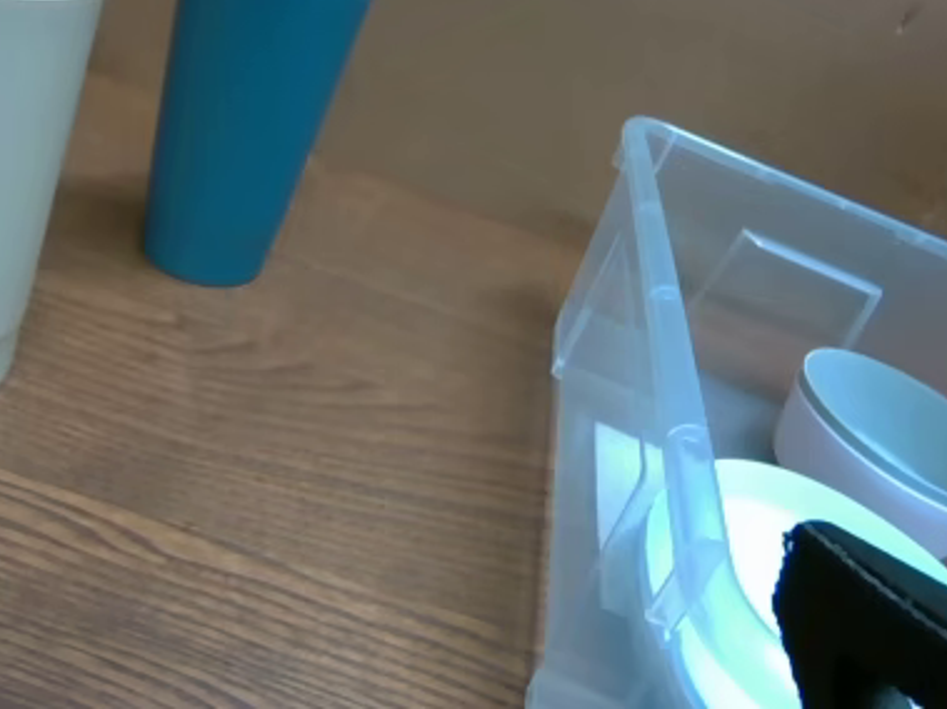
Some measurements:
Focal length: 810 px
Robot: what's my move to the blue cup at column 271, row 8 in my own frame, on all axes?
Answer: 4.9cm left, 1.8cm up, 28.1cm forward.
